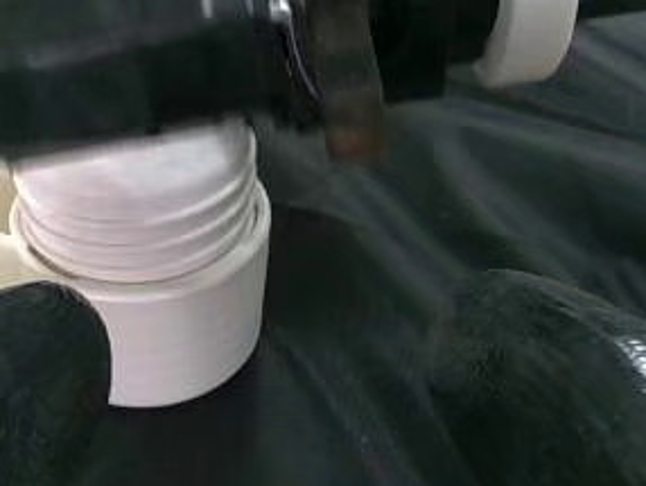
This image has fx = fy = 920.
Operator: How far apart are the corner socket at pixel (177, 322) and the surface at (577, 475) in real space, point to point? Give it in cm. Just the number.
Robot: 10.4
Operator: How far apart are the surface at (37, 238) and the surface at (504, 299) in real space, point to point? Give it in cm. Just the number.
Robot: 9.5
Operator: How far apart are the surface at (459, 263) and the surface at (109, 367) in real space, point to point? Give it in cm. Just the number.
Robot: 13.0
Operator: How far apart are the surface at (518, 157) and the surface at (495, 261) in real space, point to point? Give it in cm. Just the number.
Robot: 4.3
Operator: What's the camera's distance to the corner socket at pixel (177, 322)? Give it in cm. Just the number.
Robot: 16.6
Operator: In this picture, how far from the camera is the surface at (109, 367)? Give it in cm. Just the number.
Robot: 10.8
